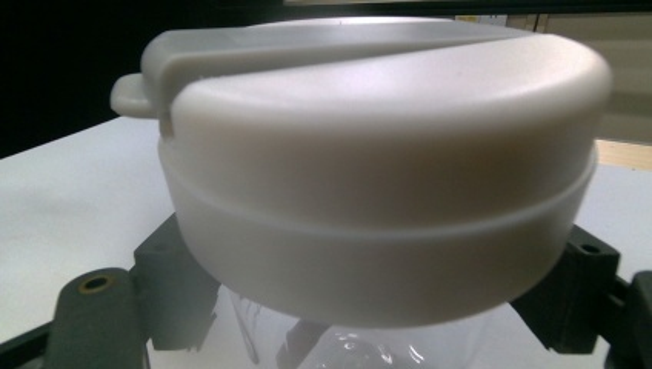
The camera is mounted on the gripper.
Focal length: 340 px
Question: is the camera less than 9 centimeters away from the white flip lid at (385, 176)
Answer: yes

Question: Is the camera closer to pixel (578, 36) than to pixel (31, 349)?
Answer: no

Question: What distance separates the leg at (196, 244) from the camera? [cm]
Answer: This image doesn't seem to have a leg in it.

